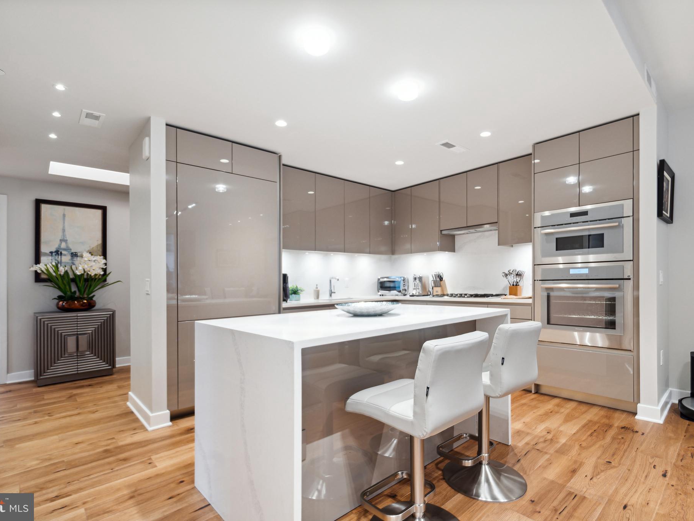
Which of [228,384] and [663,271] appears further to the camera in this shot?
[663,271]

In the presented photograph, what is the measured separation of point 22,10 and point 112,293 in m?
4.04

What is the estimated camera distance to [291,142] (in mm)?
3602

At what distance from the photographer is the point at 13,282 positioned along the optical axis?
4435 mm

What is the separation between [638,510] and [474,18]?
99.1 inches

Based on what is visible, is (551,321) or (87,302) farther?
(87,302)

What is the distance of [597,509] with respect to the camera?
188cm

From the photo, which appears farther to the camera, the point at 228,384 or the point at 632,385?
the point at 632,385

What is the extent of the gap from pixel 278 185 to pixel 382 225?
196 cm

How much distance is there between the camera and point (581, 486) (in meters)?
2.09

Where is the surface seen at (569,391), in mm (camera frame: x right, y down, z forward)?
(2022, 1196, 3533)

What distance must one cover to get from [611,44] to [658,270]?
6.11ft

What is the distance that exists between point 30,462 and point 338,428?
2.11 m

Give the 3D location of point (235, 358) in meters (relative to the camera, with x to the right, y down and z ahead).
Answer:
(-0.50, 0.43, 1.69)

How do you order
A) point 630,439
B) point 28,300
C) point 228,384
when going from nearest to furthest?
point 228,384, point 630,439, point 28,300

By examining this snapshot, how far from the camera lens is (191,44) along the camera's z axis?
6.75ft

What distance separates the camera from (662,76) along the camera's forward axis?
2.86 meters

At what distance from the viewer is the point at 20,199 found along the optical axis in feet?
14.8

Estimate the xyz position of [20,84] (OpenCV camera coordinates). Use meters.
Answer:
(-2.09, -1.12, 2.41)

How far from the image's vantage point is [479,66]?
91.4 inches

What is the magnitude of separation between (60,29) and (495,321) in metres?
2.97

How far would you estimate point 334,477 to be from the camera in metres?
1.78

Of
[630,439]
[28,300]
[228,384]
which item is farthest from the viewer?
[28,300]
